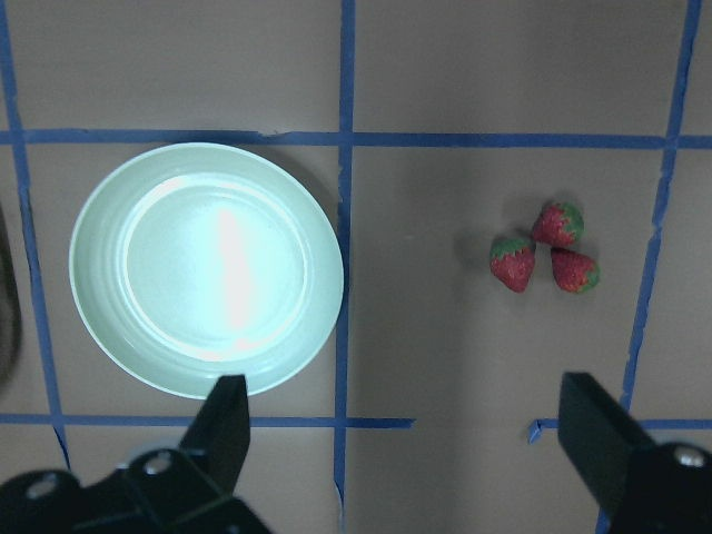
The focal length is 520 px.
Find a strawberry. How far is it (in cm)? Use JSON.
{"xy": [510, 255], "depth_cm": 37.6}
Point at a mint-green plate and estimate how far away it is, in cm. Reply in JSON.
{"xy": [206, 269], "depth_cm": 39.7}
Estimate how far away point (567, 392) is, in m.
0.14
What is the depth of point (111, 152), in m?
0.38
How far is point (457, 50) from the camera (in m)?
0.36
